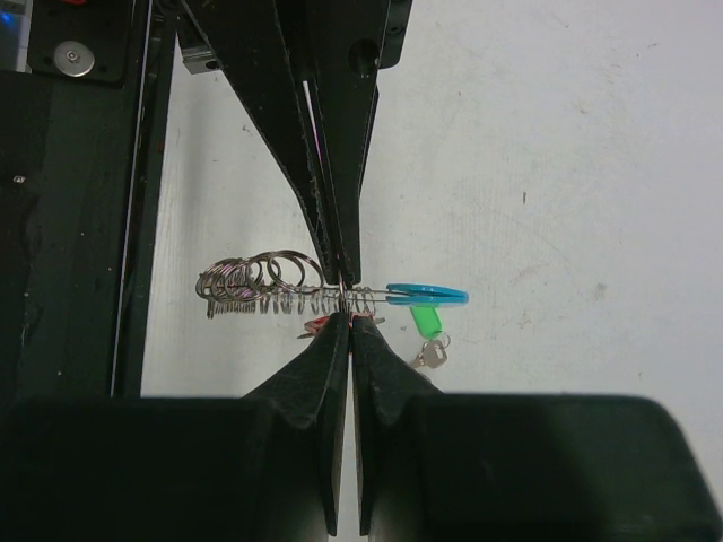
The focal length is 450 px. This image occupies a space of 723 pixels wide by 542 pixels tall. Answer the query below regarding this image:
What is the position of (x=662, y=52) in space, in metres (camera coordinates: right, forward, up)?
(0.353, 0.512, 0.253)

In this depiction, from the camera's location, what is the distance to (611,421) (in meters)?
0.032

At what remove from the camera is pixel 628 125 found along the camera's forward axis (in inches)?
19.41

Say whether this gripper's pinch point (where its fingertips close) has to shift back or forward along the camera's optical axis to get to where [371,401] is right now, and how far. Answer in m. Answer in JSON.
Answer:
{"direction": "back", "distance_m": 0.071}

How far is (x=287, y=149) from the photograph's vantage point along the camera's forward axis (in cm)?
12.6

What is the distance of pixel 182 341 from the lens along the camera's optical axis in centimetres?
36.7

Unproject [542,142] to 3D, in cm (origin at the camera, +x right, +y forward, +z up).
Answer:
(19.3, 46.4, 13.3)

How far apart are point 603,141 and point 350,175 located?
456 millimetres

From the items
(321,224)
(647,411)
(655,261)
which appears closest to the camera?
(647,411)

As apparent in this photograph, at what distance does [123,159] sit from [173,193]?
0.048 m

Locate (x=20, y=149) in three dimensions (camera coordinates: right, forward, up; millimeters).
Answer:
(-266, 346, 94)

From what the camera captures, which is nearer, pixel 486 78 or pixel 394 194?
pixel 394 194

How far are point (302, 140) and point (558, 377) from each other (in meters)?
0.418

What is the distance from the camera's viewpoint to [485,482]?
2.9 centimetres

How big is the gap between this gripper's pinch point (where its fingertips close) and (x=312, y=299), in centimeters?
2.4

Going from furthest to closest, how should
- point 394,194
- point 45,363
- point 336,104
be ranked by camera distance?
point 394,194 > point 45,363 > point 336,104

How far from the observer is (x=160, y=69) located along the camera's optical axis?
0.378 meters

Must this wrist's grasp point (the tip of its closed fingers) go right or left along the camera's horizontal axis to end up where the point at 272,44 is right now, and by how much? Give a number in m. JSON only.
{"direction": "left", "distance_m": 0.018}

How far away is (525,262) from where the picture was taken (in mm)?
450

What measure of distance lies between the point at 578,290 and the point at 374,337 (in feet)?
1.347

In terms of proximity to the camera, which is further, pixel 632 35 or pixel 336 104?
pixel 632 35

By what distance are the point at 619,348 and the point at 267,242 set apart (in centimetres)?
38.3

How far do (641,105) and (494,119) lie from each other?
0.627 ft

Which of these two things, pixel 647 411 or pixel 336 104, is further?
pixel 336 104

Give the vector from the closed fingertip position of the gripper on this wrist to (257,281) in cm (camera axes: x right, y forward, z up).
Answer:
(-3.6, 2.2, 1.4)

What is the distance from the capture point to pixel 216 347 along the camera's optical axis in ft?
1.225

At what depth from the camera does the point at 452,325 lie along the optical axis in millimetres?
426
